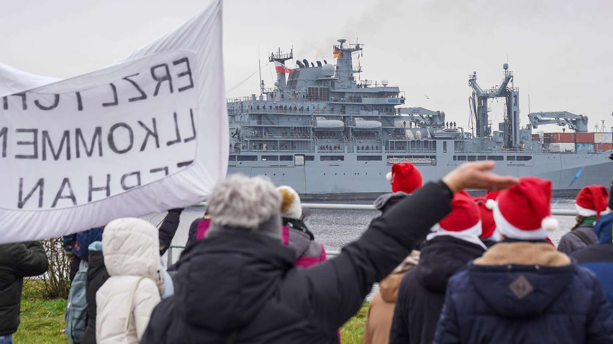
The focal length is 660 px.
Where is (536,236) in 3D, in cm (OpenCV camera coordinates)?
(78, 22, 219)

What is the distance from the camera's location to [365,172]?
5256 cm

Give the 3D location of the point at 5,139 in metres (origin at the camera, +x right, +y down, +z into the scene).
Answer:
(-1.69, -0.19, 3.80)

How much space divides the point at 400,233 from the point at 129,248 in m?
1.68

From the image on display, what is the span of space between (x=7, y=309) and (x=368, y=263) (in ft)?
11.2

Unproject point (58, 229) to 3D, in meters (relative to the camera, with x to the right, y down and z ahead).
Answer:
(-1.34, 0.31, 3.65)

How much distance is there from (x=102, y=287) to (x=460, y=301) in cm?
183

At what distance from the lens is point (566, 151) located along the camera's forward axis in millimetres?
56193

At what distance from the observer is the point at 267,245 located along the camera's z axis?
6.13 feet

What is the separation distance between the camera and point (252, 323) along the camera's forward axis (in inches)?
72.3

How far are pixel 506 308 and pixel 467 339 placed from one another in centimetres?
20

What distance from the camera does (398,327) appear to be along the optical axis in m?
2.95

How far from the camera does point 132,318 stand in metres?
3.18

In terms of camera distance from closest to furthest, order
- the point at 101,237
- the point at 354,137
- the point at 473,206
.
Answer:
the point at 473,206
the point at 101,237
the point at 354,137

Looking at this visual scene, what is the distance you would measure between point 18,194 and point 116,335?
110cm

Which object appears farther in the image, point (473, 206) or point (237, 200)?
point (473, 206)

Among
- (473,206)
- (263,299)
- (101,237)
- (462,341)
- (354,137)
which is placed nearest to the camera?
(263,299)

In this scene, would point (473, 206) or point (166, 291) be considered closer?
point (473, 206)

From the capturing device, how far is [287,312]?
1847 mm

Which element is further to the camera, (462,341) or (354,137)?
(354,137)

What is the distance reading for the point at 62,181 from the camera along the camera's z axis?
3.73 metres

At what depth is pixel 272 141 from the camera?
5428cm

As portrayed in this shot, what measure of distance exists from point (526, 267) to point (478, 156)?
5523 centimetres
